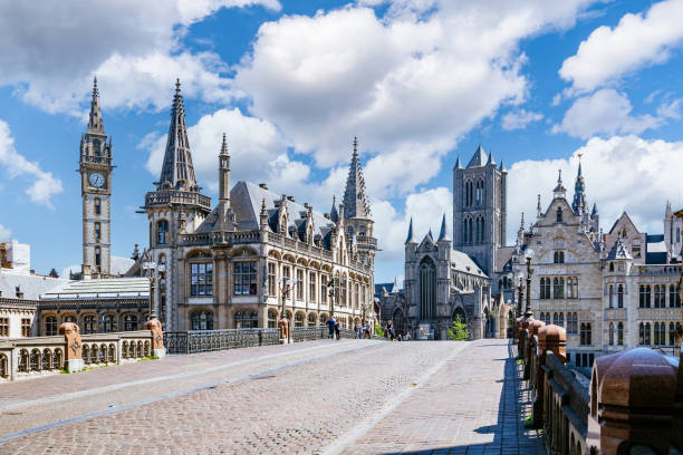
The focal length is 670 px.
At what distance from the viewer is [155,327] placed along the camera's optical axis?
26.7 metres

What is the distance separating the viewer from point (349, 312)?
71250 millimetres

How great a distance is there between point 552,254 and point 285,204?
2488 cm

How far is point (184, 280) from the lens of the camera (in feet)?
174

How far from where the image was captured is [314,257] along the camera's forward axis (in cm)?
6056

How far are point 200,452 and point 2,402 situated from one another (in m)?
7.43

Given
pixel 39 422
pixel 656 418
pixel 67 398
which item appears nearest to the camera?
pixel 656 418

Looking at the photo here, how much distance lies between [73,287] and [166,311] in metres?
19.8

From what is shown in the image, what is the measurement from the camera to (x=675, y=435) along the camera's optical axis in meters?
3.71

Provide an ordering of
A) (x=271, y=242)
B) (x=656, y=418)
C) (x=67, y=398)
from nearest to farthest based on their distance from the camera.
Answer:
1. (x=656, y=418)
2. (x=67, y=398)
3. (x=271, y=242)

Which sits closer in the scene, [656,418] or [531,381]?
[656,418]

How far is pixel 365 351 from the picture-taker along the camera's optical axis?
2997 cm

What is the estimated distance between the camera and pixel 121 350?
79.2 feet

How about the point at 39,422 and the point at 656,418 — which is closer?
the point at 656,418

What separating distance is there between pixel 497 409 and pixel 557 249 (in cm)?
5162

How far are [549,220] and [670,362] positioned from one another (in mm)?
60209

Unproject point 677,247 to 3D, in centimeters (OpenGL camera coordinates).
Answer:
(3649, -212, -7256)

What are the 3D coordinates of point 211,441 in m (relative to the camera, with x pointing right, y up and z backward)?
(-1.97, -3.24, -10.14)

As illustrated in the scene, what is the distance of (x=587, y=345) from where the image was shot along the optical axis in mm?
60000

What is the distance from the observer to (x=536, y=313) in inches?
2463

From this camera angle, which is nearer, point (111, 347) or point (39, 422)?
point (39, 422)

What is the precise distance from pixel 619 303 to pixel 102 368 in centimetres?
4908

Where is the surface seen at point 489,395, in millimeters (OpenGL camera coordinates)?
(3101, -3522, -14031)
